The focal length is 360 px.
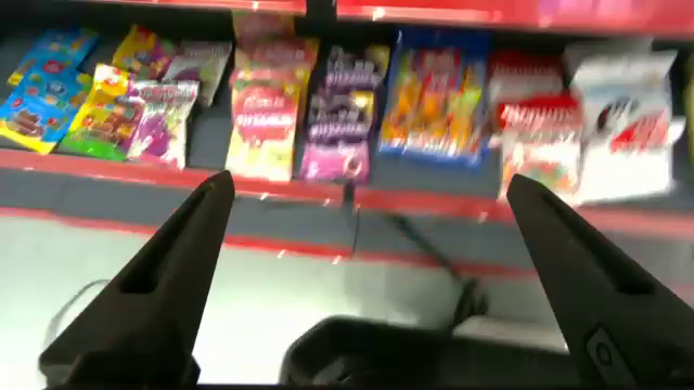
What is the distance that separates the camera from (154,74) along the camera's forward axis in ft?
2.070

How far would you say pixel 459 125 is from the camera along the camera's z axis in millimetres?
548

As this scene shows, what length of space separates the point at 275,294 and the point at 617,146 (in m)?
0.823

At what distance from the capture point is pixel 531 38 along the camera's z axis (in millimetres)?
607

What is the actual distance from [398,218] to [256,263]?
41.5 cm

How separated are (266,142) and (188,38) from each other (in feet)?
1.008

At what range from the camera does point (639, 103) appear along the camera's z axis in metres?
0.535

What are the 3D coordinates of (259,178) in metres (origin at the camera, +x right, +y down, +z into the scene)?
(-0.140, -0.039, 0.567)

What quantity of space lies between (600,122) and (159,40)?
76.4 cm

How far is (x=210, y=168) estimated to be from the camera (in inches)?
22.96

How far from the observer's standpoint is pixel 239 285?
0.986 m

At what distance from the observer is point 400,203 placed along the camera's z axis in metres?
0.564

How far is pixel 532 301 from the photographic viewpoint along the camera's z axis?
964 millimetres

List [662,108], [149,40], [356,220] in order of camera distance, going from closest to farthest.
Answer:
[662,108] → [149,40] → [356,220]

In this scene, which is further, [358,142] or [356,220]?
[356,220]

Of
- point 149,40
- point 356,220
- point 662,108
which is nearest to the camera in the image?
point 662,108

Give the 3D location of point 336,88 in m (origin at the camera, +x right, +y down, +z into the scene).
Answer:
(-0.019, -0.191, 0.593)

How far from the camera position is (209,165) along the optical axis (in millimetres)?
584

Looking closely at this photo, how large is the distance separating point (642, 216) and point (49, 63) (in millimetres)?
1061

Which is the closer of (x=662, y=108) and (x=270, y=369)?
(x=662, y=108)

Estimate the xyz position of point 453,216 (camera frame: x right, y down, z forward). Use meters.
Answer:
(0.170, 0.022, 0.572)

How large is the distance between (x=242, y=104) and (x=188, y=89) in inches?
4.16
